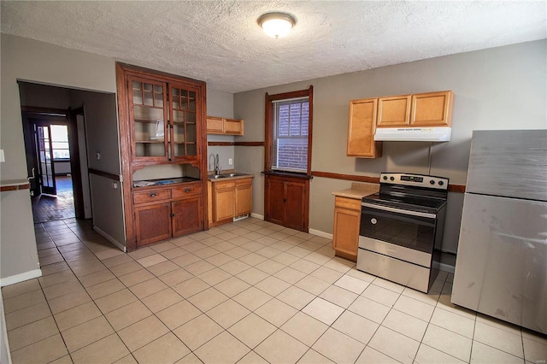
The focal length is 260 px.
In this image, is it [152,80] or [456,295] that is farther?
[152,80]

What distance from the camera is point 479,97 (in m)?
2.74

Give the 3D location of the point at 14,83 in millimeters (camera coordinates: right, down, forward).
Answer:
(-2556, -976, 2570)

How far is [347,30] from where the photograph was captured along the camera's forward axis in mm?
2314

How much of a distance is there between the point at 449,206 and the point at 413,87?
57.8 inches

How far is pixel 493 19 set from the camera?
6.79 ft

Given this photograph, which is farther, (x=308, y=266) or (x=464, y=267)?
(x=308, y=266)

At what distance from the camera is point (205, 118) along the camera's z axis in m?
4.26

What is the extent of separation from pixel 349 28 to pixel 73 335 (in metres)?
3.37

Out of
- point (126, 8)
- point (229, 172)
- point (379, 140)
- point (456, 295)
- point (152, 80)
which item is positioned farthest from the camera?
point (229, 172)

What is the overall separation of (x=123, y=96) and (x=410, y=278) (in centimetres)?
398

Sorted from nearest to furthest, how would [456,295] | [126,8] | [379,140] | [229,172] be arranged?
[126,8]
[456,295]
[379,140]
[229,172]

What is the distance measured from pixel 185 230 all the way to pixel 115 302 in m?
1.76

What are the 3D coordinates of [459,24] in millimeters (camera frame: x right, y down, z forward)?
(1553, -1318, 2172)

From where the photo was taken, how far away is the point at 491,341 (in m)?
2.01

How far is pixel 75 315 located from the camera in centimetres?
223

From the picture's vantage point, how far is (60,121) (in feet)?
21.1

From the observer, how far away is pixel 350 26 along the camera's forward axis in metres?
2.23

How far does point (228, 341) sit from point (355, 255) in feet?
6.29

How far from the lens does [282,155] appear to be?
15.7 ft

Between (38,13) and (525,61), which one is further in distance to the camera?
(525,61)

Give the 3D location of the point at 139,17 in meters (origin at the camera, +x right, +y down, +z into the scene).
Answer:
(-1.10, -1.35, 2.14)

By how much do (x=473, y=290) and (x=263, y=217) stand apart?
3374mm
